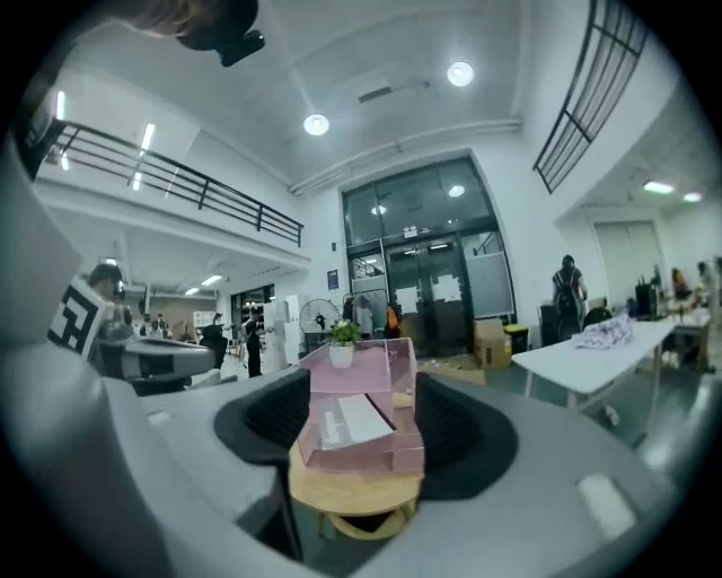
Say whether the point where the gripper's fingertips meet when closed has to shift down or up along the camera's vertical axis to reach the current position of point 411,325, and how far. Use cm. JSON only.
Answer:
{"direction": "down", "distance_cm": 70.4}

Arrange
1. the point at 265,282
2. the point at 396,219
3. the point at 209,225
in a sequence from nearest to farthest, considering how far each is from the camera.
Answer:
the point at 209,225 < the point at 396,219 < the point at 265,282

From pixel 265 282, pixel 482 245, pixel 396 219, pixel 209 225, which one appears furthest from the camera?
pixel 265 282

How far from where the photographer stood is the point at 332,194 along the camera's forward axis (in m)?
4.213

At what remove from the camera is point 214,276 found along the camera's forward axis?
3467 mm

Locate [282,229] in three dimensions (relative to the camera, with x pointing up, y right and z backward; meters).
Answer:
(1.450, -1.931, -3.756)

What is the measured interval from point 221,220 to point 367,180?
353.1 centimetres

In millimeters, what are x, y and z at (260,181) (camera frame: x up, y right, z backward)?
(2629, -2480, -3333)

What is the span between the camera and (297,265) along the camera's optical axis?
13.127ft

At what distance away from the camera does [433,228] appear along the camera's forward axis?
338.7cm

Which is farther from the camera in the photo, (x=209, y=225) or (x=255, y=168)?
(x=255, y=168)

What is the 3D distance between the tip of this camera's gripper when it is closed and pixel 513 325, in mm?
3532

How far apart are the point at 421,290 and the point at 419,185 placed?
2607 millimetres

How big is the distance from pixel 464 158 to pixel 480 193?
1102mm

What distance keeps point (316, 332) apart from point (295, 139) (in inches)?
176.58

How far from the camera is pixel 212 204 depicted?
7.393 ft

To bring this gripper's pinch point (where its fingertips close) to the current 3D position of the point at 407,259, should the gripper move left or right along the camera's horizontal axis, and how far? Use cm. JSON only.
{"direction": "right", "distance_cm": 99.9}

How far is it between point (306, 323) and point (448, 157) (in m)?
5.065

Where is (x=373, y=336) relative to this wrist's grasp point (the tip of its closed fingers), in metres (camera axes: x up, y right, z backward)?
(-1.006, 0.262, -3.614)

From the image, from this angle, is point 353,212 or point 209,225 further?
point 353,212

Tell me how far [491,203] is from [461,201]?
65.2cm

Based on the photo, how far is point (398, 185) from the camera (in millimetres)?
3907

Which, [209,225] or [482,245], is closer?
[209,225]

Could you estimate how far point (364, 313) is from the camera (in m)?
3.484

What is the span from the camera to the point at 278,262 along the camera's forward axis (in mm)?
3600

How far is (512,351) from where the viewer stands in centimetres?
213.8

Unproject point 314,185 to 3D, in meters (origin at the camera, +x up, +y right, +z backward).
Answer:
(2.860, -1.329, -4.150)
